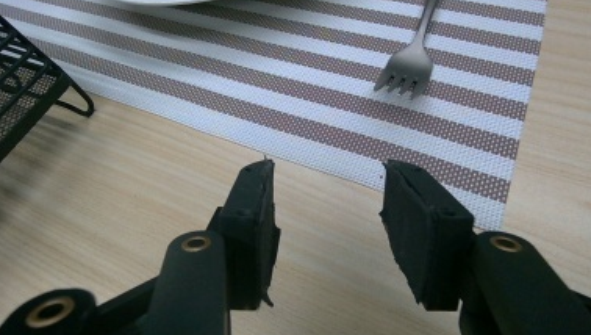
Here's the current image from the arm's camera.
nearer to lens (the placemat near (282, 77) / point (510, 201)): Point (510, 201).
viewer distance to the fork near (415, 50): 19 cm.
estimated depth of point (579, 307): 5 cm.
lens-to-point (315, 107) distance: 18 cm.
